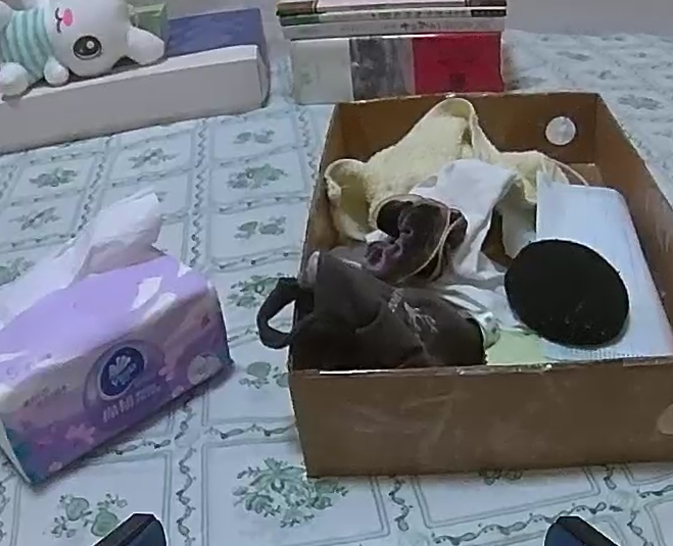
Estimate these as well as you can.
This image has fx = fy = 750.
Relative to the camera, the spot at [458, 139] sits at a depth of 50.4cm.
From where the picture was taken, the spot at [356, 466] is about 35.5cm away.
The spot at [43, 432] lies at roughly 35.5cm from the camera.
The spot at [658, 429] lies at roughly 33.1cm from the camera.
